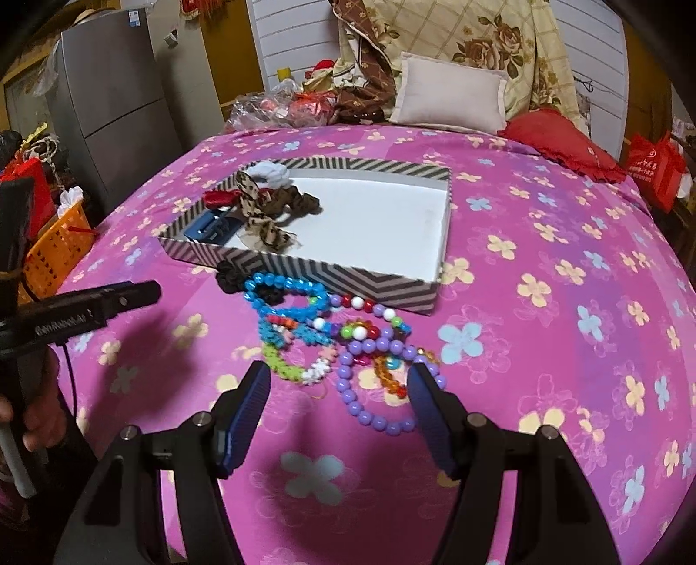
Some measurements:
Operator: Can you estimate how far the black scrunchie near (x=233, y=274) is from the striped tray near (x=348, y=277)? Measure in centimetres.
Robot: 11.1 centimetres
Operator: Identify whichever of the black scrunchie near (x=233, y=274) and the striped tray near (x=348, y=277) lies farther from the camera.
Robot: the black scrunchie
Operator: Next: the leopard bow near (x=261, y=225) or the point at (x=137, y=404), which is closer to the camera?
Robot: the point at (x=137, y=404)
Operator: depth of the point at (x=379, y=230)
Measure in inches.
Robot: 11.0 inches
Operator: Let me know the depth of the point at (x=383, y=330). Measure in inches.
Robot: 7.0 inches
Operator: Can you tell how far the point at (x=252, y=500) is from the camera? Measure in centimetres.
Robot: 12.4 centimetres
